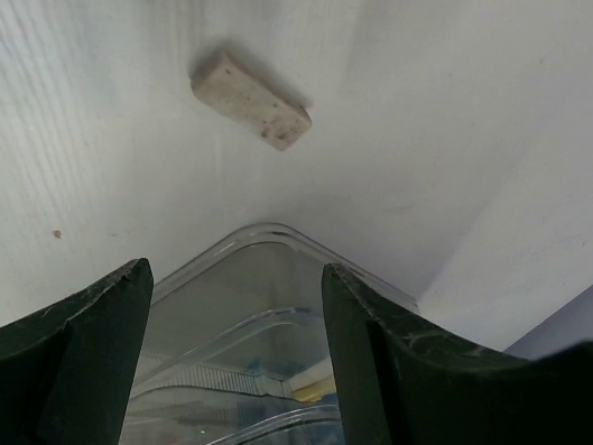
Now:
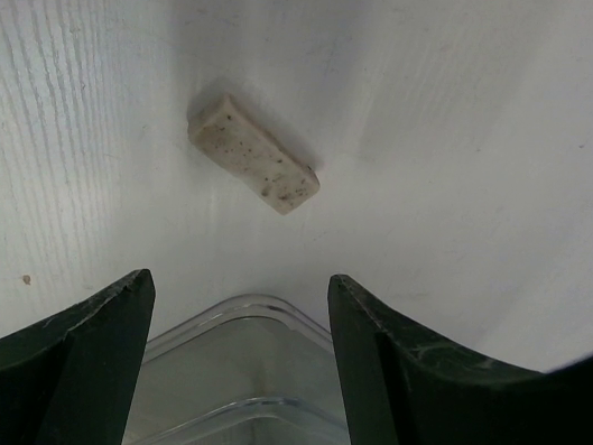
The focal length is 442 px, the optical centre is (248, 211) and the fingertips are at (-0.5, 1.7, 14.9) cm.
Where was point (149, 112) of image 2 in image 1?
[155, 73]
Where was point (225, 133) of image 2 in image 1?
[226, 87]
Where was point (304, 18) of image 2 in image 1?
out of view
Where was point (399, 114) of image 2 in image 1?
[377, 52]
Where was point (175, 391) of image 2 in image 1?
[198, 315]
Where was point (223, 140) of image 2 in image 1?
[224, 93]
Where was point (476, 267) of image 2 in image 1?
[453, 179]
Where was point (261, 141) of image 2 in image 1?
[258, 90]
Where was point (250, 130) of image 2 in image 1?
[247, 81]
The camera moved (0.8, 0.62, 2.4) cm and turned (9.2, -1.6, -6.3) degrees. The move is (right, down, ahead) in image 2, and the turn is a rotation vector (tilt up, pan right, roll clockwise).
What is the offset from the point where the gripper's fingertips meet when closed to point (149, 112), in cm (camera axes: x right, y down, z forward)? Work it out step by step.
Match in image 1: (155, 73)
Lens distortion: small
Corrected for the turn = (155, 73) rotated by (-9.2, 1.6, 6.3) degrees = (182, 140)
Shift in x = 182 - 149 = 33 px
Pixels from centre = 182 - 248 = -66 px
Depth = (focal length * move right - pixels from centre * move ahead) / shift = (442 * 0.8 - (-66) * 2.4) / 33 = (353.6 - (-158.4)) / 33 = 512 / 33 = 15.5 cm
Right of the camera = (x - centre x) * depth / focal length = (149 - 248) * 15.5 / 442 = -3.5 cm
Down from the camera = (y - centre y) * depth / focal length = (112 - 211) * 15.5 / 442 = -3.5 cm
From the fingertips = (right, down, depth) - fingertips = (-3.5, -3.5, 15.5) - (-0.5, 1.7, 14.9) = (-3.0, -5.2, 0.6) cm
Would closing now pinch that exact spot? no
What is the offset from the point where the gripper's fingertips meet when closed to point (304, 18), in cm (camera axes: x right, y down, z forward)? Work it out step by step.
Match in image 1: out of view, so can't triangulate
Depth by eye ≈ 14.2 cm
Right of the camera = (x - centre x) * depth / focal length = (304 - 248) * 14.2 / 442 = 1.8 cm
Down from the camera = (y - centre y) * depth / focal length = (18 - 211) * 14.2 / 442 = -6.2 cm
From the fingertips = (right, down, depth) - fingertips = (1.8, -6.2, 14.2) - (-0.5, 1.7, 14.9) = (2.3, -7.9, -0.7) cm
Would closing now pinch that exact spot? no
